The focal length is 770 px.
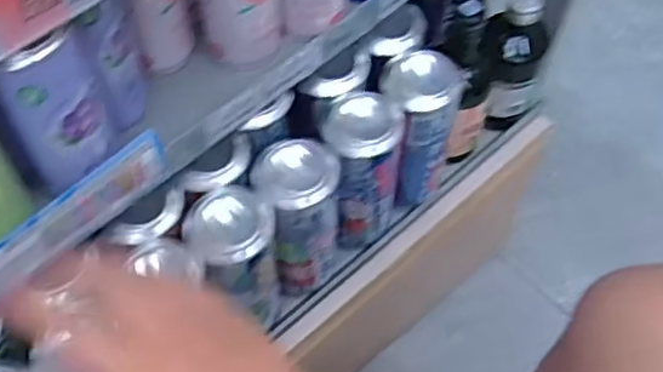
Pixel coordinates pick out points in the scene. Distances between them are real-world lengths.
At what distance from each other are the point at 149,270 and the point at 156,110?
0.444 ft

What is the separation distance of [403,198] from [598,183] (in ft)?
1.93

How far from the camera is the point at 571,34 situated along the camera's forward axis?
4.524ft

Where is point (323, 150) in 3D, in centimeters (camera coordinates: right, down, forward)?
(-0.7, -2.8, 61.3)

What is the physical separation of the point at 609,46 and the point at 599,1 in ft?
0.28

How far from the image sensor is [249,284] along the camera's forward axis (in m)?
0.59

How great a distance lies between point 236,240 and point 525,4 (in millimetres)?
372

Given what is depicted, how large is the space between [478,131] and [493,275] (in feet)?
1.18

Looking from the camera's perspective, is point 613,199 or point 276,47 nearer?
point 276,47

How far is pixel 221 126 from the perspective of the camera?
58.3 cm

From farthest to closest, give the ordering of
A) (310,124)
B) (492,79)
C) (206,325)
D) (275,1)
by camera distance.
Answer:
1. (492,79)
2. (310,124)
3. (275,1)
4. (206,325)

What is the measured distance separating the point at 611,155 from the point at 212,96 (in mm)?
804

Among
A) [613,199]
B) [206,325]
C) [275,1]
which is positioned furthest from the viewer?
[613,199]

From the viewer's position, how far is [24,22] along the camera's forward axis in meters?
0.38

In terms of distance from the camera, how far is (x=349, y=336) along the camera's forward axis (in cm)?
114.3

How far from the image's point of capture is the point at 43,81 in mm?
425

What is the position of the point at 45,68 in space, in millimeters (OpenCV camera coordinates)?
(-160, -66, 423)

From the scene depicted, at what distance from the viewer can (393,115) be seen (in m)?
0.63

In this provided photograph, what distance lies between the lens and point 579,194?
1.22 meters

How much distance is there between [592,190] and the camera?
122.2 cm

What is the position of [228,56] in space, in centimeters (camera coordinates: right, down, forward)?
(-7.9, -10.0, 58.9)

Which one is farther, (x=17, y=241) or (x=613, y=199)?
(x=613, y=199)

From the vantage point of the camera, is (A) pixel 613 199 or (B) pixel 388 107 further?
(A) pixel 613 199
